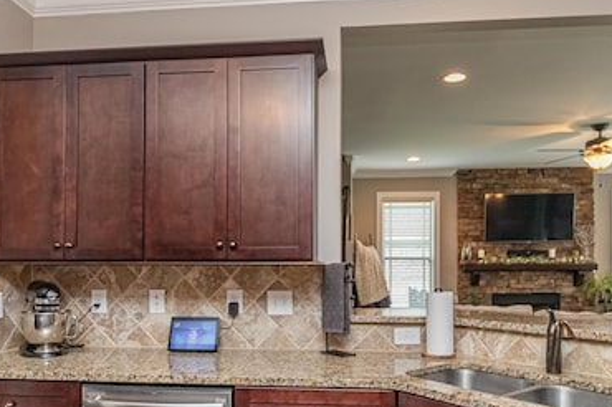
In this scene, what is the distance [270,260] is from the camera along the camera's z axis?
8.43ft

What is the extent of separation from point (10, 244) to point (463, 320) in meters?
2.15

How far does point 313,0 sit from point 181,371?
73.9 inches

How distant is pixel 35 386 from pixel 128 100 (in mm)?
1309

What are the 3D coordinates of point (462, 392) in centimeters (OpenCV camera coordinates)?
(54, 66, 206)

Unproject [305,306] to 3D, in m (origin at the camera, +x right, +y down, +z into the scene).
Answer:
(-0.01, 0.52, 2.94)

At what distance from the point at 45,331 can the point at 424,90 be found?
360 cm

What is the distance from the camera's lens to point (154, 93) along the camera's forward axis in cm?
264

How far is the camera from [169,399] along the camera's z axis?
223cm

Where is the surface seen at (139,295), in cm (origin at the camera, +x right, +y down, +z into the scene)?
(-87, 48, 298)

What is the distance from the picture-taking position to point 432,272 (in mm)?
9028

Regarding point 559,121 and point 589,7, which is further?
point 559,121

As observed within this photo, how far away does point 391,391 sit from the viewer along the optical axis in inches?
88.6

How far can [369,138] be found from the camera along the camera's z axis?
6791 mm

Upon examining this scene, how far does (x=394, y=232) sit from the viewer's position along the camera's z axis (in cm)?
917

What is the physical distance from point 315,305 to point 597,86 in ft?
11.2

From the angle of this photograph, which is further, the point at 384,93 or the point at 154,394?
the point at 384,93

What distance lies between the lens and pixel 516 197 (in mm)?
8751

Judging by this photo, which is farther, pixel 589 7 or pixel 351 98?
pixel 351 98

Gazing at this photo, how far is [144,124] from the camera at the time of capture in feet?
8.62

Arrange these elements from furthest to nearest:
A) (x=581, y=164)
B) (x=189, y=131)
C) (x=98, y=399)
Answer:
(x=581, y=164) > (x=189, y=131) > (x=98, y=399)

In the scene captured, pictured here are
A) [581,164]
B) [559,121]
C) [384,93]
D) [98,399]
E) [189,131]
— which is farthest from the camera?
[581,164]

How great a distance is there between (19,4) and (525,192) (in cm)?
752
